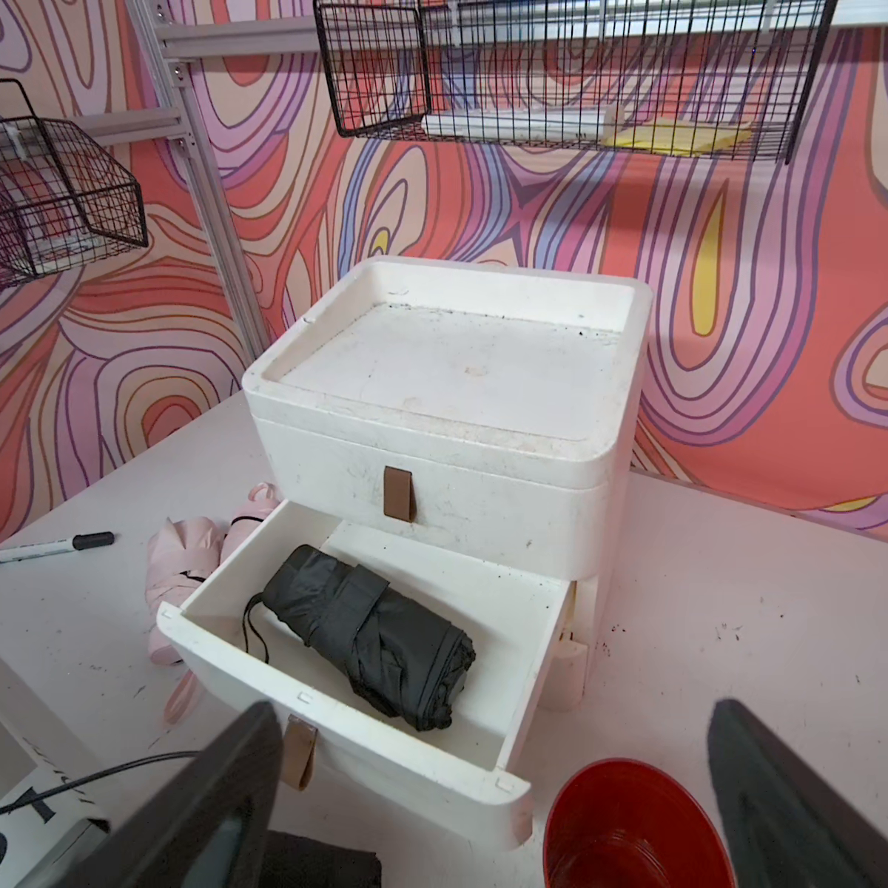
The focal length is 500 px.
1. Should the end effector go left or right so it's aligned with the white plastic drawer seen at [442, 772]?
left
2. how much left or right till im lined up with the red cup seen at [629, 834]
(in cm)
8.7 centimetres right
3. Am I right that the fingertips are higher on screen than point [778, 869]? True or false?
true
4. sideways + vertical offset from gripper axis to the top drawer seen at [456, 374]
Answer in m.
0.036 metres left, 0.041 metres down
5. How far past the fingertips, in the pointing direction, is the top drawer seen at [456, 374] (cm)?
30.7 centimetres
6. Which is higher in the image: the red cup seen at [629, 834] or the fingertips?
the fingertips
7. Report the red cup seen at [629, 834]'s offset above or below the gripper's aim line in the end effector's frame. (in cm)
28.3 centimetres down
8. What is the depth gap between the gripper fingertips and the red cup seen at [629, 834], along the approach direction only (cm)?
12.9 centimetres
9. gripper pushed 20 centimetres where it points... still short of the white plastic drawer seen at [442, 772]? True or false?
false
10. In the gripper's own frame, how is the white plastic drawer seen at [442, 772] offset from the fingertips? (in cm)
3.0 centimetres left, 16.6 centimetres down, 9.5 centimetres forward
